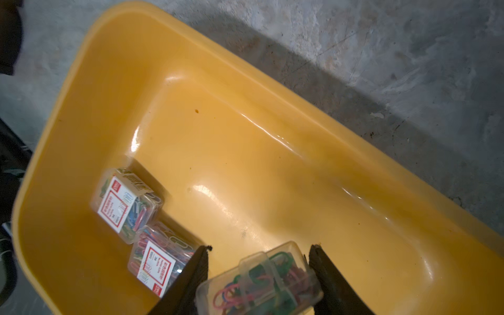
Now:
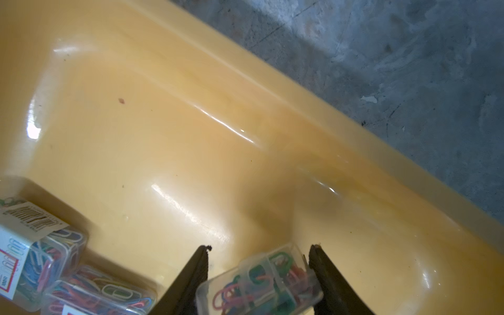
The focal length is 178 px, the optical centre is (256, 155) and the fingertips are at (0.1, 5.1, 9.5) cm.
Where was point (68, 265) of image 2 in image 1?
[151, 217]
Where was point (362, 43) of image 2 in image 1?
[371, 73]
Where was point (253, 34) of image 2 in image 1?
[287, 68]
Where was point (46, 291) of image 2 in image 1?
[138, 231]
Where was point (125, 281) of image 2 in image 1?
[182, 237]
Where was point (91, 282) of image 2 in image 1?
[163, 232]
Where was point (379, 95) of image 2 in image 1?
[386, 112]
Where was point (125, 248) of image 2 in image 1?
[185, 213]
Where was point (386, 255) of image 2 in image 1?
[392, 249]
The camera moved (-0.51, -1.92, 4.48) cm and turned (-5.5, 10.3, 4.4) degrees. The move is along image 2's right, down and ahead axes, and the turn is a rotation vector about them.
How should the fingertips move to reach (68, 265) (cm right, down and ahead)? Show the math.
In image 1: (151, 217)
Lens distortion: small
Corrected for the turn = (151, 217) rotated by (5.5, -10.3, -4.4) degrees = (112, 215)
Shift in y = 215 − 265 = -50 px
Pixels from centre = 215 − 155 = 60 px
Depth = (focal length × move down − pixels from centre × move ahead) ÷ shift = (178 × (-1.92) − 60 × 4.48) ÷ (-50) = (-341.76 − 268.8) ÷ (-50) = -610.56 ÷ (-50) = 12.2 cm
Right of the camera ≈ -13.0 cm
Down from the camera ≈ 7.1 cm
From the fingertips = (right, down, depth) − fingertips = (-13.0, 7.1, 12.2) − (0.1, 5.1, 9.5) = (-13.1, 2.0, 2.7) cm
Between the fingers? no
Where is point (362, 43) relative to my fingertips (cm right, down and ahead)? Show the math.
In image 1: (371, 73)
Lens distortion: small
Corrected for the turn = (371, 73) rotated by (5.5, -10.3, -4.4) degrees = (328, 53)
Shift in x = 328 − 362 = -34 px
Pixels from centre = 328 − 256 = 72 px
Depth = (focal length × move right − pixels from centre × move ahead) ÷ shift = (178 × (-0.51) − 72 × 4.48) ÷ (-34) = (-90.78 − 322.56) ÷ (-34) = -413.34 ÷ (-34) = 12.2 cm
Right of the camera ≈ 7.3 cm
Down from the camera ≈ -7.2 cm
From the fingertips = (right, down, depth) − fingertips = (7.3, -7.2, 12.2) − (0.1, 5.1, 9.5) = (7.2, -12.3, 2.7) cm
Between the fingers? no
